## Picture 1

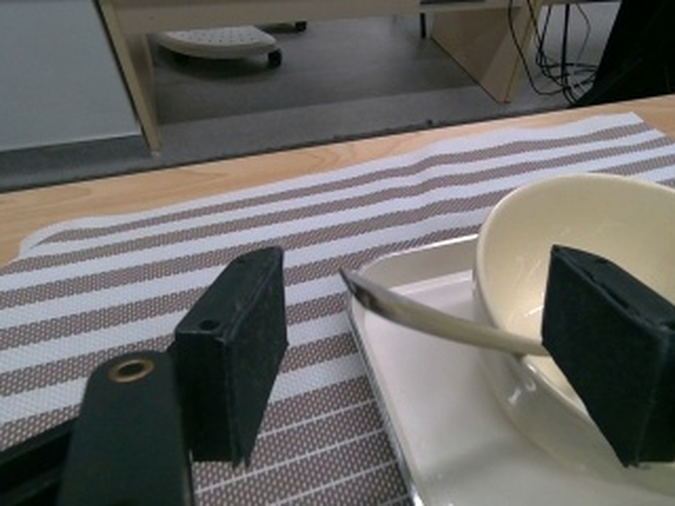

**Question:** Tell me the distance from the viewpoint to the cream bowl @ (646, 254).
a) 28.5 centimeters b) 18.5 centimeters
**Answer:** b) 18.5 centimeters

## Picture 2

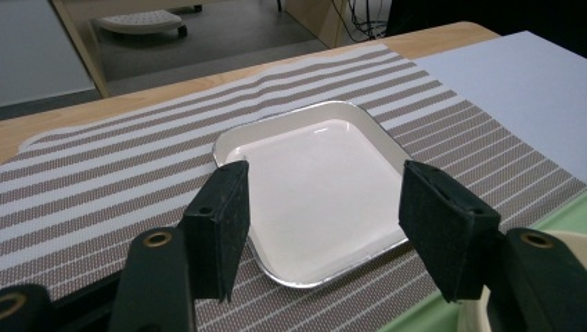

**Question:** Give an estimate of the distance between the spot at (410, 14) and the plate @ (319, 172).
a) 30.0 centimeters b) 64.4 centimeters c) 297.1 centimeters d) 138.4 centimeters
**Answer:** d) 138.4 centimeters

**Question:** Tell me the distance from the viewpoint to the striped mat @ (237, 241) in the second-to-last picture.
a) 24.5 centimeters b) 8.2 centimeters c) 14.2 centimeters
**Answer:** a) 24.5 centimeters

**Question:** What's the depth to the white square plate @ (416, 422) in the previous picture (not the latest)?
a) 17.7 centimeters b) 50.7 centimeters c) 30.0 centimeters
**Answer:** a) 17.7 centimeters

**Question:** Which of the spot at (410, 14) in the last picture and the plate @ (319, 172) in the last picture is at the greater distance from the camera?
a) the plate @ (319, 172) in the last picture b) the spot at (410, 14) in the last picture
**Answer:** b) the spot at (410, 14) in the last picture

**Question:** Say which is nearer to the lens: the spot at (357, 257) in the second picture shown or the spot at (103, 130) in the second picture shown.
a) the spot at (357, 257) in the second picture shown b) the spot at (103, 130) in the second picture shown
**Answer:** a) the spot at (357, 257) in the second picture shown

